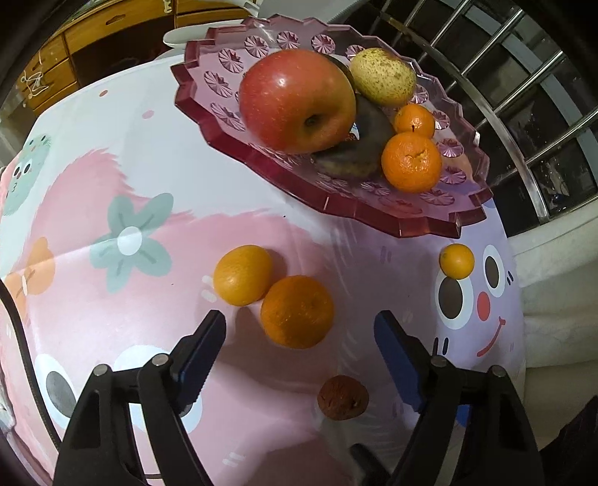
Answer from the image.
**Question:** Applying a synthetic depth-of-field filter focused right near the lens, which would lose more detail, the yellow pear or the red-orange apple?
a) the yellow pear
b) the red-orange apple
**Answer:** a) the yellow pear

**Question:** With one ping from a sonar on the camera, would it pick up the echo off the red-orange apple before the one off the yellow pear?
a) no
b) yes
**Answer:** b) yes

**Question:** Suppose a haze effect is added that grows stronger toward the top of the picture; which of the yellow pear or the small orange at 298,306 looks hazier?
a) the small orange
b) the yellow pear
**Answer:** b) the yellow pear

